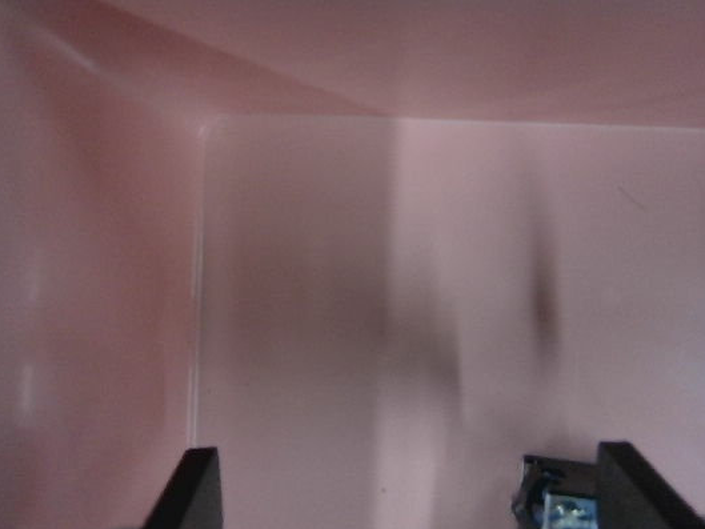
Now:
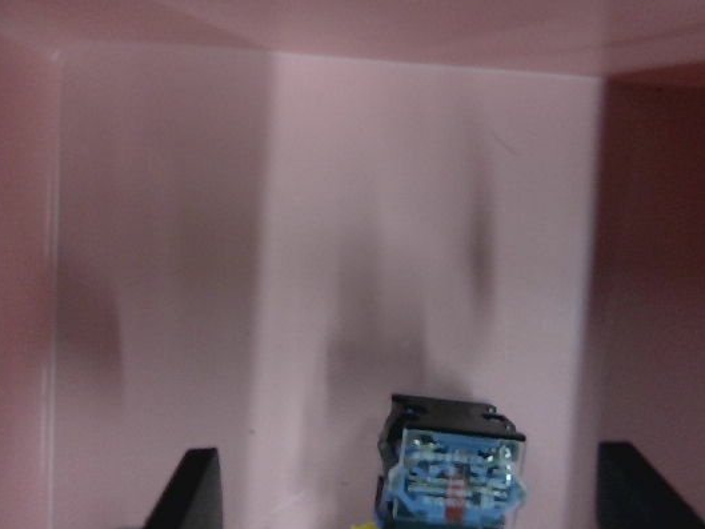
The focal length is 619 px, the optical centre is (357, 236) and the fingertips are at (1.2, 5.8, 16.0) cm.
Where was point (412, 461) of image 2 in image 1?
[557, 528]
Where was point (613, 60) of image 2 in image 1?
out of view
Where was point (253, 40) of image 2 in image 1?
[378, 109]
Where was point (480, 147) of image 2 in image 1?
[608, 203]
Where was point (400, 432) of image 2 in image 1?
[540, 496]
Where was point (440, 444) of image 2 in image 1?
[585, 511]
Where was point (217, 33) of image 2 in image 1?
[345, 104]
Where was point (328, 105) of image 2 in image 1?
[450, 168]
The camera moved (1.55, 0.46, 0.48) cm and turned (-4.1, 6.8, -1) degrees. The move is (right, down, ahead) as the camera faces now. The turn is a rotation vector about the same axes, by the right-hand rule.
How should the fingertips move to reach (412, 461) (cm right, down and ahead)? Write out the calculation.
Same point in image 1: (557, 528)
Lens distortion: small
Corrected for the turn = (557, 528) rotated by (4.1, -6.8, 1) degrees = (469, 471)
Parallax in x = 469 − 412 = 57 px
Pixels from centre = 469 − 357 = 112 px
Depth = (focal length × move right − pixels from centre × move ahead) / parallax = (619 × 1.55 − 112 × 0.48) / 57 = (959.45 − 53.76) / 57 = 905.69 / 57 = 15.9 cm
Right of the camera = (x − centre x) × depth / focal length = (412 − 357) × 15.9 / 619 = 1.4 cm
Down from the camera = (y − centre y) × depth / focal length = (461 − 236) × 15.9 / 619 = 5.8 cm
From the fingertips = (right, down, depth) − fingertips = (1.4, 5.8, 15.9) − (1.2, 5.8, 16.0) = (0.2, 0.0, -0.1) cm
Between the fingers? yes
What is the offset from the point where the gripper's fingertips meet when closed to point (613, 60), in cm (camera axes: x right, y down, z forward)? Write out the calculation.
Same point in image 1: out of view, so can't triangulate
Estimated depth ≈ 16.6 cm
Right of the camera = (x − centre x) × depth / focal length = (613 − 357) × 16.6 / 619 = 6.9 cm
Down from the camera = (y − centre y) × depth / focal length = (60 − 236) × 16.6 / 619 = -4.7 cm
From the fingertips = (right, down, depth) − fingertips = (6.9, -4.7, 16.6) − (1.2, 5.8, 16.0) = (5.7, -10.5, 0.6) cm
Between the fingers? no
